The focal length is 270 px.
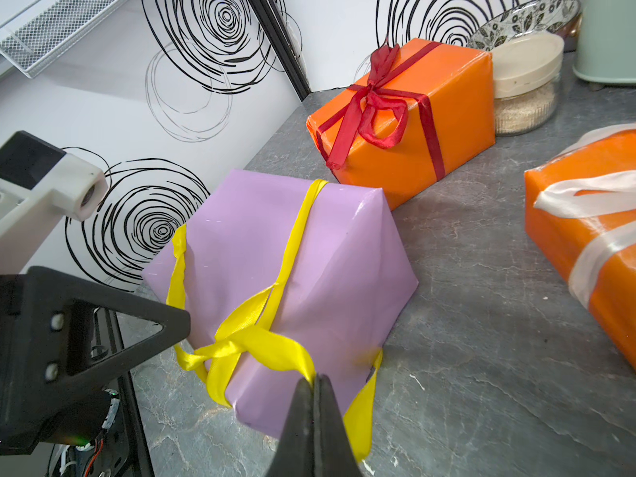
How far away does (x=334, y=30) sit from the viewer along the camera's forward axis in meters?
0.63

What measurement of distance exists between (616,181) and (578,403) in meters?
0.14

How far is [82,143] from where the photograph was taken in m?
0.52

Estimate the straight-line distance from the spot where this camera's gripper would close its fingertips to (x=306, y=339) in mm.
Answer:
86

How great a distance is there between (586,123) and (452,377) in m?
0.30

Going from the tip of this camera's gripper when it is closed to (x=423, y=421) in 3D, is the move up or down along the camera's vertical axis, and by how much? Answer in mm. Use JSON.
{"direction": "down", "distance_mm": 86}

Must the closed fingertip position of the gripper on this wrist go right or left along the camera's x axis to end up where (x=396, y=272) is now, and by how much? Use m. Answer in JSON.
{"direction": "right", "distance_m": 0.071}

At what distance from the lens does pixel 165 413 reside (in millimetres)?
344

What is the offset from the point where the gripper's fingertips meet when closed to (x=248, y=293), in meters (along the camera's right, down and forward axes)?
(-0.050, -0.012, 0.102)

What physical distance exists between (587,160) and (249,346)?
0.25m

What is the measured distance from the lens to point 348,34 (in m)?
0.62

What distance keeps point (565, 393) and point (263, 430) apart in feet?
0.68

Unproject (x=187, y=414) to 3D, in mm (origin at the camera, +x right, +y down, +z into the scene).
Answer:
(-161, 203, 326)

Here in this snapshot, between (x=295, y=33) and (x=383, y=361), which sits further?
(x=295, y=33)

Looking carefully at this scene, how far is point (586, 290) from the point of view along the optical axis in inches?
7.30

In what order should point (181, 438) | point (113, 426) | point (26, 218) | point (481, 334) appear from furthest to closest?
point (113, 426) > point (181, 438) > point (481, 334) > point (26, 218)

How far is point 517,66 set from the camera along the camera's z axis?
0.29 meters

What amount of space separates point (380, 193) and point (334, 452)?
0.16 metres

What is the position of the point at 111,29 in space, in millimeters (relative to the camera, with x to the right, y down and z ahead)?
(-403, -379, 507)

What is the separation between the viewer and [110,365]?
0.14 m

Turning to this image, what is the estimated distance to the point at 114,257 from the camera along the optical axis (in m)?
0.60

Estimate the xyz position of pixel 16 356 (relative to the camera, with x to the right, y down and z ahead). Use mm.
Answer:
(-132, 48, 113)

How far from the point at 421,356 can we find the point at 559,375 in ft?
0.30

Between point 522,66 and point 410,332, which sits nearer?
point 410,332

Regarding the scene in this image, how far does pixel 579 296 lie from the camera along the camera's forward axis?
196 mm

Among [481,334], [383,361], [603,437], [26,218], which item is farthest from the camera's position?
[383,361]

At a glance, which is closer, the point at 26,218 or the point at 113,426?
the point at 26,218
